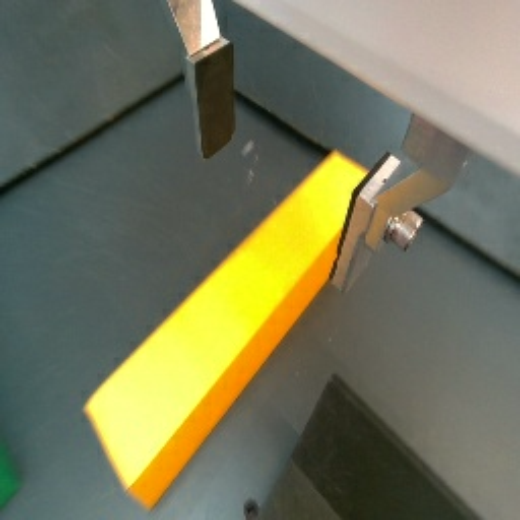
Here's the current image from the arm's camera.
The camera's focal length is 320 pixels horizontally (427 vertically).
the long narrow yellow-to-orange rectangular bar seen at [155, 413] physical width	5.1cm
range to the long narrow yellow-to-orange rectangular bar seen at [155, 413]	14.1cm
